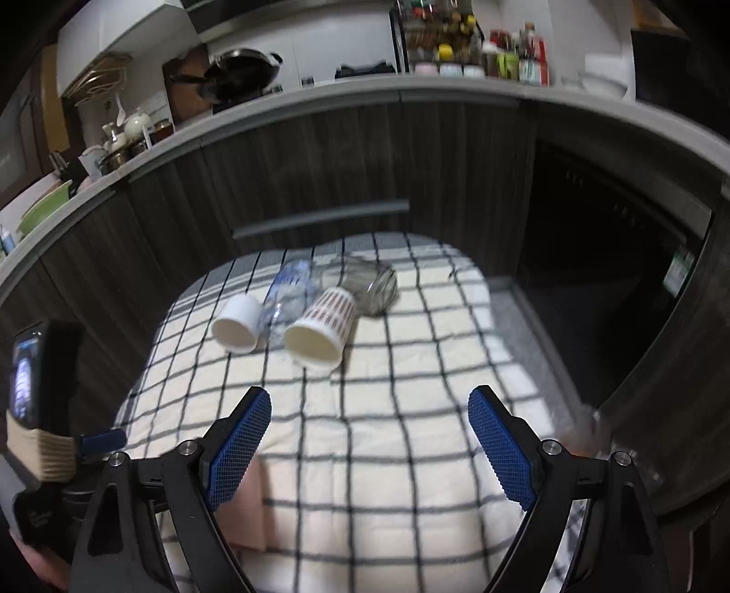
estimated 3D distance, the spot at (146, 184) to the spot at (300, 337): 90.4cm.
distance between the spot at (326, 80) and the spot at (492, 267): 109.7cm.
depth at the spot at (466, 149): 69.0cm.
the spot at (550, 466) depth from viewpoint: 6.1cm.
